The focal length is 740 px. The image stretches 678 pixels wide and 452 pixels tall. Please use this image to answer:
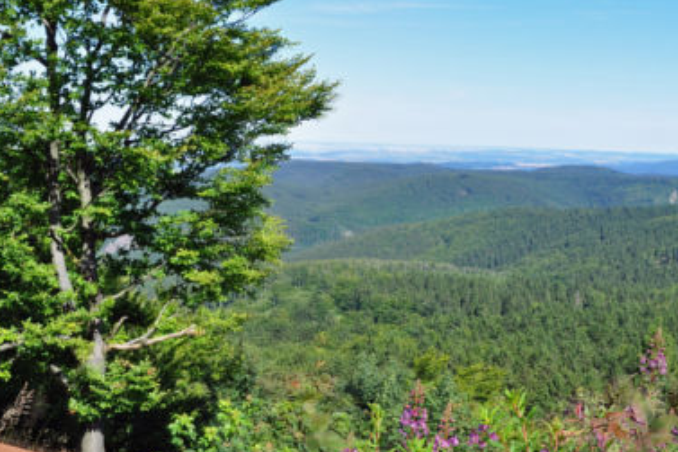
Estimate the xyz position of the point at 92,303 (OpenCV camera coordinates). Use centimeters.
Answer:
(-536, 168, 1590)

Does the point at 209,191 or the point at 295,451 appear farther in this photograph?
the point at 209,191

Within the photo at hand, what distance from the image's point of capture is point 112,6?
13543mm

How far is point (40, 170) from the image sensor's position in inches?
609

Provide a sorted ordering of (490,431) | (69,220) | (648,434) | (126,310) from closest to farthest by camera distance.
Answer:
(648,434) → (490,431) → (69,220) → (126,310)

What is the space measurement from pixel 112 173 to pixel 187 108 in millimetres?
2135

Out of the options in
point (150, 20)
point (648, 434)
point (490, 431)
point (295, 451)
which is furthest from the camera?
point (150, 20)

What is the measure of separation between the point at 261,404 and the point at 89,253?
38.5ft

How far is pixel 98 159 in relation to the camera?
1438cm

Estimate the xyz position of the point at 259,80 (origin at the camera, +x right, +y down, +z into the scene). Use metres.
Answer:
(-1.65, -3.01, 15.26)

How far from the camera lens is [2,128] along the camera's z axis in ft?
43.7

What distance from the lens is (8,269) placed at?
13610 millimetres

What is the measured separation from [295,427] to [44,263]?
1191 centimetres

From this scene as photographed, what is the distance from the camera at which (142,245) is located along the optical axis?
15.9 metres

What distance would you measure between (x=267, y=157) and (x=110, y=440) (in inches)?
352

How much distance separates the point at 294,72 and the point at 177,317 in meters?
5.97

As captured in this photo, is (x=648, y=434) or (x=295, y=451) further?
(x=295, y=451)

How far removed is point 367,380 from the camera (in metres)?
48.7

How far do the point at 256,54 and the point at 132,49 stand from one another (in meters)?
2.89

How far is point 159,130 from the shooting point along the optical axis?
15056mm

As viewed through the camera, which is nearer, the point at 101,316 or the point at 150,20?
the point at 150,20

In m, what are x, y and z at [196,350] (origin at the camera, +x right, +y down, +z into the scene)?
(-3.40, 2.95, 17.52)

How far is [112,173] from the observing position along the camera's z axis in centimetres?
1535
